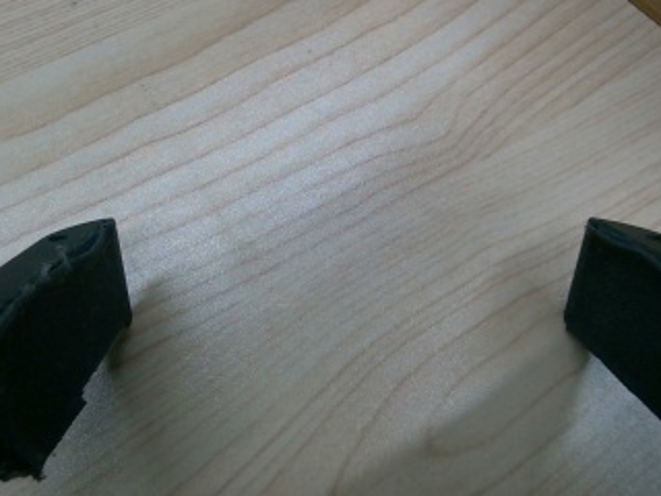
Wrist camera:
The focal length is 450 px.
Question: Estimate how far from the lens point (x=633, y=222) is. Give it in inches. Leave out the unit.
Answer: 4.1

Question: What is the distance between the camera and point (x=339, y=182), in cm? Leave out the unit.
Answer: 10.6

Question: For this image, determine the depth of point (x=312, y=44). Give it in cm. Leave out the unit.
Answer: 12.1

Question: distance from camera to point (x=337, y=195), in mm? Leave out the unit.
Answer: 104

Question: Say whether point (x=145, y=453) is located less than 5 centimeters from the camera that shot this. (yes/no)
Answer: no

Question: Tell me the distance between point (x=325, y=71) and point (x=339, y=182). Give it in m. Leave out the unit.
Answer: 0.034

